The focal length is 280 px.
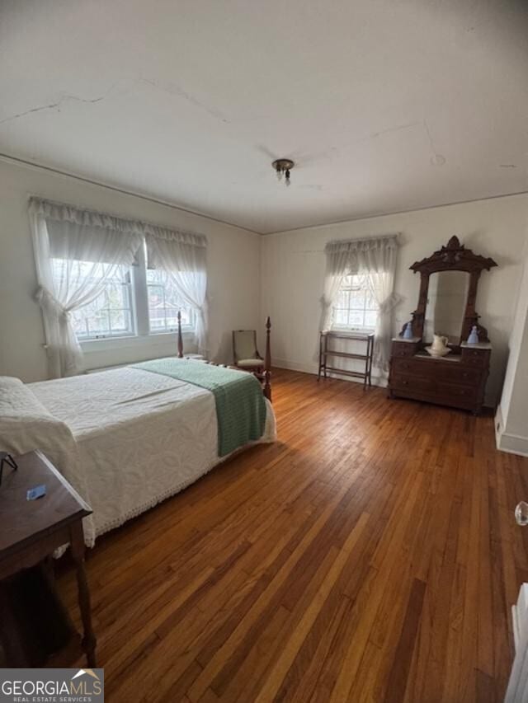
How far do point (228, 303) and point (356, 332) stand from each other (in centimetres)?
209

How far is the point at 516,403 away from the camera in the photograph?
2463mm

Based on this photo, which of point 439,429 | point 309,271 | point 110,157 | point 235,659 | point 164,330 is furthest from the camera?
point 309,271

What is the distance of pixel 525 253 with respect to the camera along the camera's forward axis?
2977 mm

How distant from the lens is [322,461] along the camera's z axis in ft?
7.64

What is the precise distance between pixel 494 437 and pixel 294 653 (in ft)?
8.91

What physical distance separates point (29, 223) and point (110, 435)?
2358mm

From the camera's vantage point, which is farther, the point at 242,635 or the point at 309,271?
the point at 309,271

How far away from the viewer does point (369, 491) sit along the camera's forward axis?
197cm

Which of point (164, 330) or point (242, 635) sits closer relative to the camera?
point (242, 635)

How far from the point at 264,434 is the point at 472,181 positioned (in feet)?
10.3

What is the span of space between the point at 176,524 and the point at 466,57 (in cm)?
282

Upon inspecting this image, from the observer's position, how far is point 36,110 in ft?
5.83

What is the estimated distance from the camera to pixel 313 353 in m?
4.90

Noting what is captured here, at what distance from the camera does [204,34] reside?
1238 millimetres

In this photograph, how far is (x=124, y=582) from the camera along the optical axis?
1323mm

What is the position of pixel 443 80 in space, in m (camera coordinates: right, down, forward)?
(0.92, -1.39, 1.45)

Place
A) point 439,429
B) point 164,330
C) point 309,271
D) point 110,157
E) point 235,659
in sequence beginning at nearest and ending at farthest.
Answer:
point 235,659, point 110,157, point 439,429, point 164,330, point 309,271

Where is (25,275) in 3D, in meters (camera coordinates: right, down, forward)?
(-2.22, -0.70, 2.62)

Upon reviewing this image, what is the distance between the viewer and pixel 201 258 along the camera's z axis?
4.04 m

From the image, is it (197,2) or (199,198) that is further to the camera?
(199,198)

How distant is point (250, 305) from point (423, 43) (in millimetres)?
4038

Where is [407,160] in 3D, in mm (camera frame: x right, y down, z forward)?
(1177, -1564, 2311)
